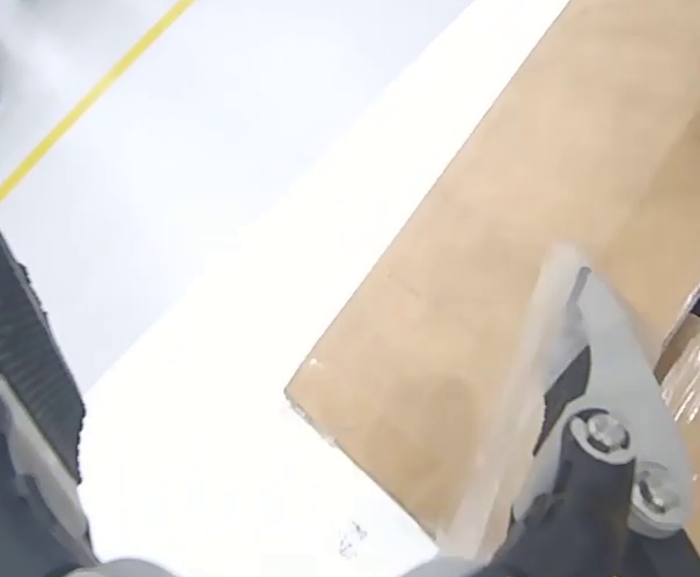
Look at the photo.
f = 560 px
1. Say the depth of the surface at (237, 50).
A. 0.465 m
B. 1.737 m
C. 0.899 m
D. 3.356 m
B
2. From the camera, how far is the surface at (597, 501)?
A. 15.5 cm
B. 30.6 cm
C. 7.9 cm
C
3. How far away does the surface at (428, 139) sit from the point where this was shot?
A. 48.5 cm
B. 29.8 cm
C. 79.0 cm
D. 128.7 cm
A
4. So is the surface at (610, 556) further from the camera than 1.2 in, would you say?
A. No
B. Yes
B
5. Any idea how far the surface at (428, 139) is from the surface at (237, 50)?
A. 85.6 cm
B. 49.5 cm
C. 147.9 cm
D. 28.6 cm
C
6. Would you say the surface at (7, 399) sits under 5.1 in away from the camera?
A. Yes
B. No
A
